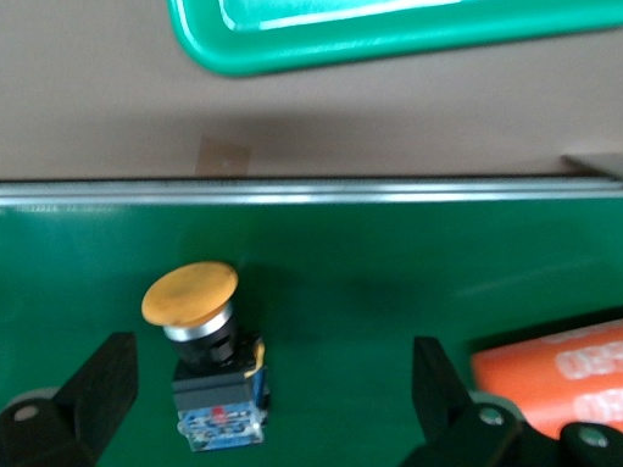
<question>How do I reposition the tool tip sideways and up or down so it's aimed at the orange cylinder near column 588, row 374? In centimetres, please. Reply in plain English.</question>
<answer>Correction is 12.2 cm right and 2.3 cm down.</answer>
